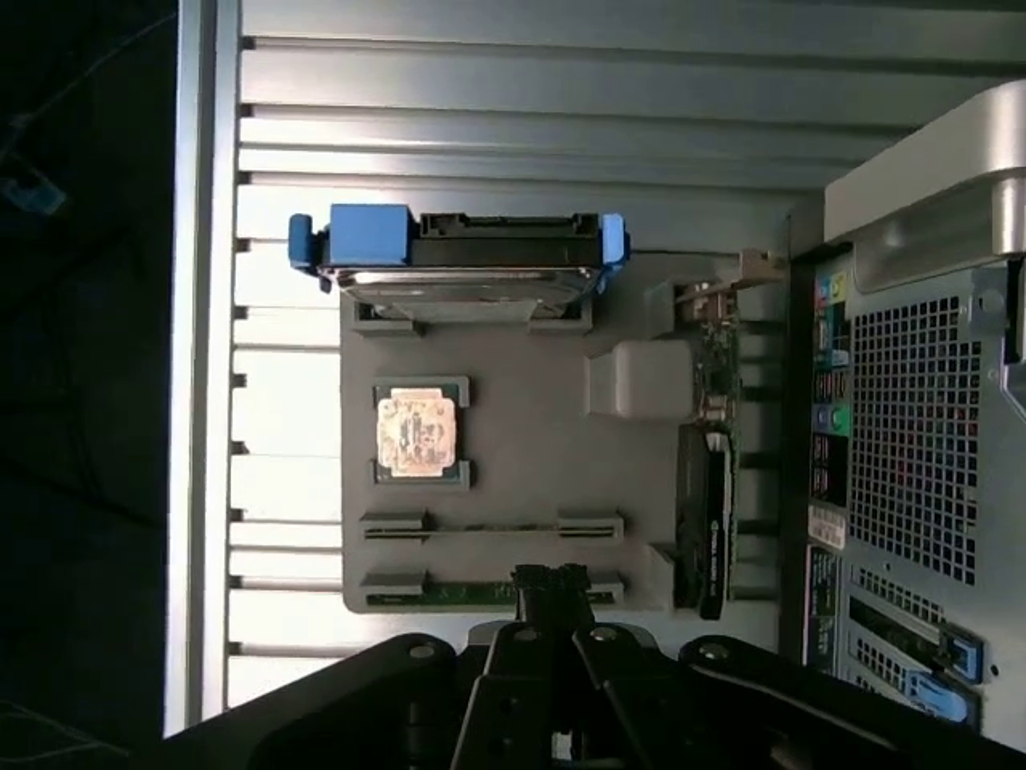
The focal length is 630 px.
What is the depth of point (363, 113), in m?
0.372
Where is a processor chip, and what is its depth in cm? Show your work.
Position in the image: (414, 416)
Opposite edges: (416, 389), (416, 477)
Span in pixels = 477 - 389 = 88 px
Real span: about 4.9 cm
Depth = focal length * real span / span in pixels = 630 * 4.9 / 88 = 35.1 cm
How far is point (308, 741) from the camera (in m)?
0.082
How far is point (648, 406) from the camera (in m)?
0.229
